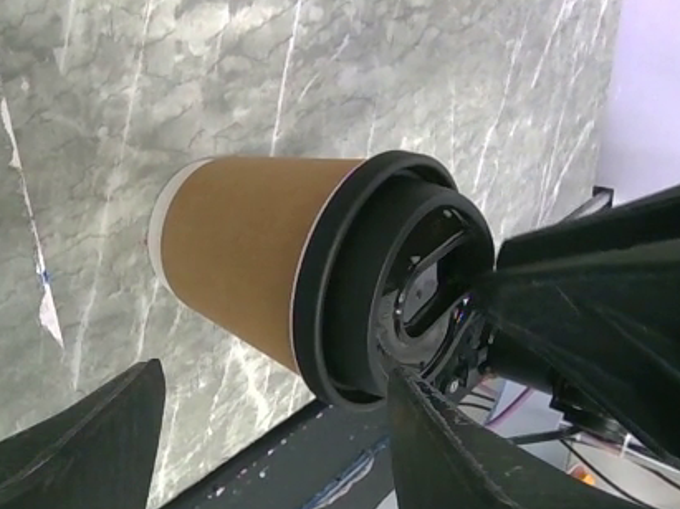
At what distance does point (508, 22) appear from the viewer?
18.01 inches

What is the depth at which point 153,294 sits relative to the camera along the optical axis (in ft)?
0.861

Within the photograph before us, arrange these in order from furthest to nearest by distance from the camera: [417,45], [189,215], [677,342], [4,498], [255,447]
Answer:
[417,45] > [255,447] > [189,215] > [677,342] > [4,498]

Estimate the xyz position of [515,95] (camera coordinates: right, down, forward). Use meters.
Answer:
(0.128, -0.117, 0.494)

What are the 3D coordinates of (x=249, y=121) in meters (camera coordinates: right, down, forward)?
(-0.040, -0.058, 0.285)

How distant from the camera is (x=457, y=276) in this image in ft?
0.725

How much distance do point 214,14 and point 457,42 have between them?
0.197 metres

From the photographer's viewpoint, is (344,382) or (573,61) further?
(573,61)

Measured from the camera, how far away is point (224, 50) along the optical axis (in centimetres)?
26.5

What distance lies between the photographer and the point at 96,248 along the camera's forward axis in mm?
236

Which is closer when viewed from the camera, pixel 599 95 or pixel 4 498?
pixel 4 498

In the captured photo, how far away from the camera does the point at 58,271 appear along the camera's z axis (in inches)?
8.89

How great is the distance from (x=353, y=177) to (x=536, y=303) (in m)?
0.066

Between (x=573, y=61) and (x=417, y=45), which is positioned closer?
(x=417, y=45)

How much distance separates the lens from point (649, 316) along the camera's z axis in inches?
6.88

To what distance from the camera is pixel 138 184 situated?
24.6cm

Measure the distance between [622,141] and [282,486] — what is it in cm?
54.8

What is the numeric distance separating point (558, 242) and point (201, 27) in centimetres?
15.5

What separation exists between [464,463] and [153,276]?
0.647 ft

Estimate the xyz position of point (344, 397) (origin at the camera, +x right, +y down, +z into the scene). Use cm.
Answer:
(0.1, 4.6, 20.4)

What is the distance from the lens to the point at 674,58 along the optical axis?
0.659m

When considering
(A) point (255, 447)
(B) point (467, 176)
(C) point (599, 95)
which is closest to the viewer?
(A) point (255, 447)

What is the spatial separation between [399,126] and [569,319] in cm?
21.5
